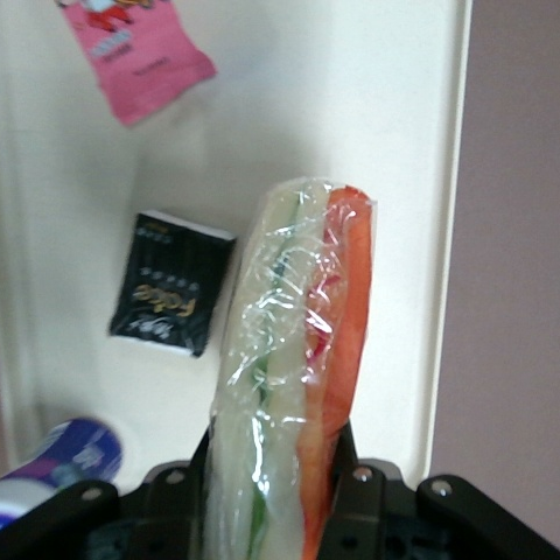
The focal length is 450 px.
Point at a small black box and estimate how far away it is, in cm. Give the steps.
Pixel: (173, 282)
Opposite edges: (156, 343), (187, 222)
Span in the image = √((187 - 156)² + (343 - 222)²) = 125 px
Real span ≈ 6.9 cm
Distance from the camera = focal length × real span / span in the image = 450 × 6.9 / 125 = 24.8 cm
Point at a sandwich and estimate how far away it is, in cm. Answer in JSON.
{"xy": [295, 350], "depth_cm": 12.5}
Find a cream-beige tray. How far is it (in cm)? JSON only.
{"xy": [400, 140], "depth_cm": 25.4}
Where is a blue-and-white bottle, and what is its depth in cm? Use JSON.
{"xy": [39, 474], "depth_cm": 22.7}
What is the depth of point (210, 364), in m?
0.280
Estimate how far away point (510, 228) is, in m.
0.267
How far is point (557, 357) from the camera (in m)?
0.285
